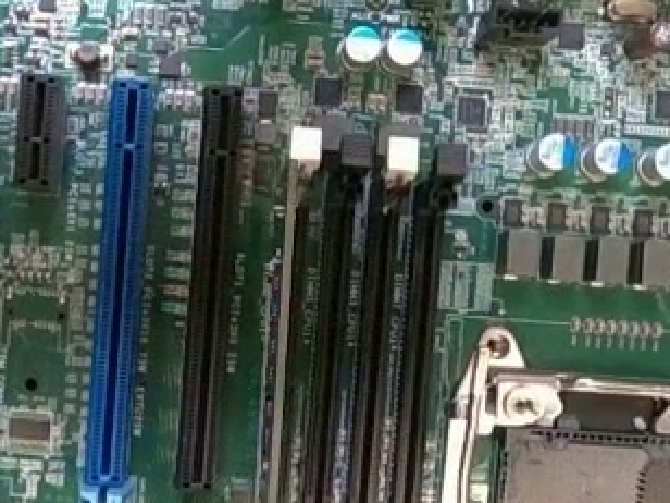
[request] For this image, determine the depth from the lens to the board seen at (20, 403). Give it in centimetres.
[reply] Approximately 18.9 centimetres.
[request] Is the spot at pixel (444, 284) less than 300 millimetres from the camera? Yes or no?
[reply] Yes.
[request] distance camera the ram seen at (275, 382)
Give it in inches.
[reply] Approximately 7.5 inches.
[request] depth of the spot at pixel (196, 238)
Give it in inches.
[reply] Approximately 7.4 inches.
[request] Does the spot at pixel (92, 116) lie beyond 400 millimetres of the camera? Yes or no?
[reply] No.
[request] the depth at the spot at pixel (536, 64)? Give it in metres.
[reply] Approximately 0.213 metres.
